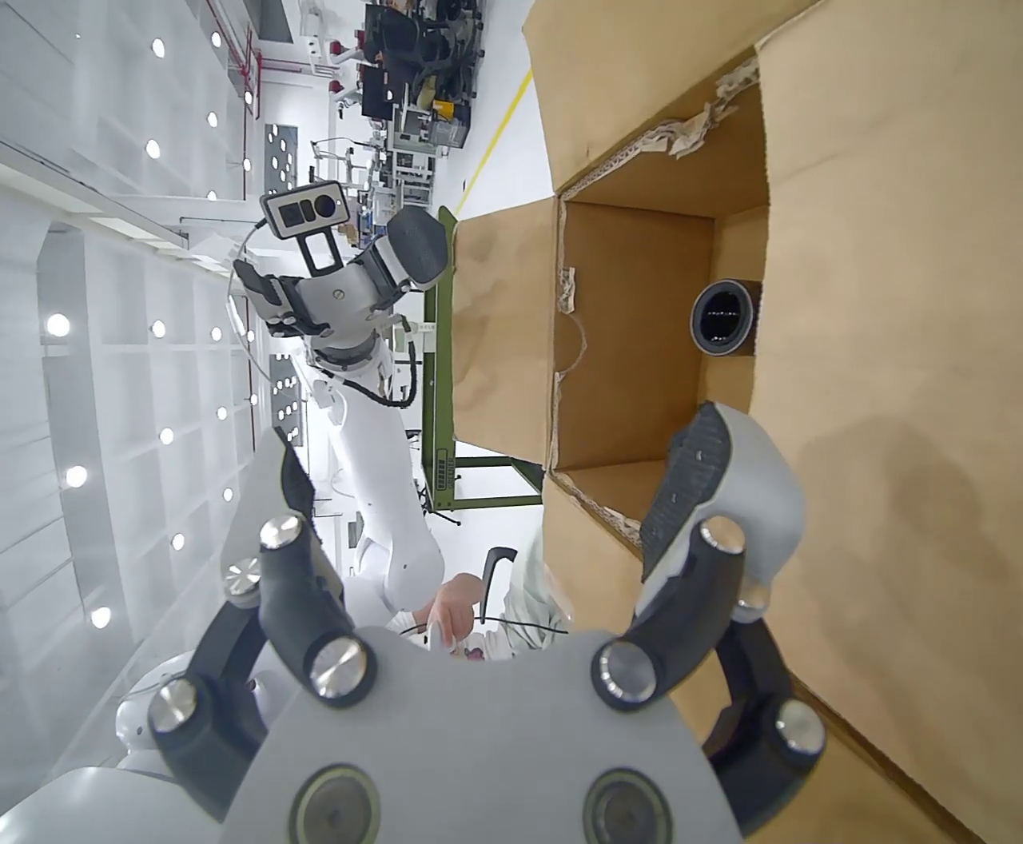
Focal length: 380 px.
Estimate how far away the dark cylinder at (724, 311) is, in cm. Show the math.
Physical span ≈ 5.0 cm
Edges: (719, 356), (728, 279)
Span in pixels = √((728 − 719)² + (356 − 279)²) = 78 px
Distance from the camera = focal length × physical span / span in pixels = 380 × 5.0 / 78 = 24.4 cm
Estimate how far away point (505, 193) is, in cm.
264.6
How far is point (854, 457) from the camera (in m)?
0.112
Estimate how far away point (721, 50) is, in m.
0.135
